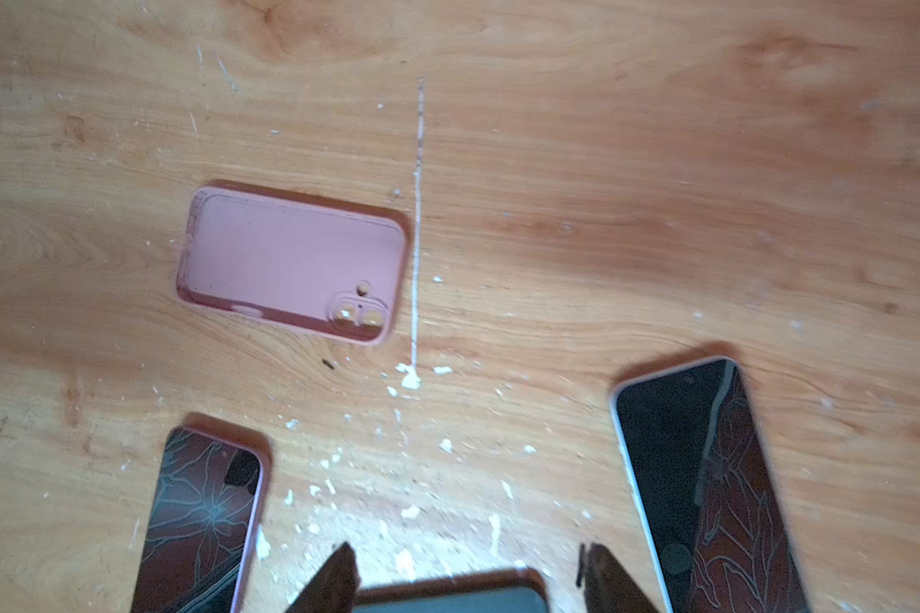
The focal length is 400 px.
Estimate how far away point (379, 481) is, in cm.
24.7
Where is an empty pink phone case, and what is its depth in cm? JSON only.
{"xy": [291, 262], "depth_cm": 25.8}
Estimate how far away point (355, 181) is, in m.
0.255
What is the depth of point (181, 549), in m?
0.256
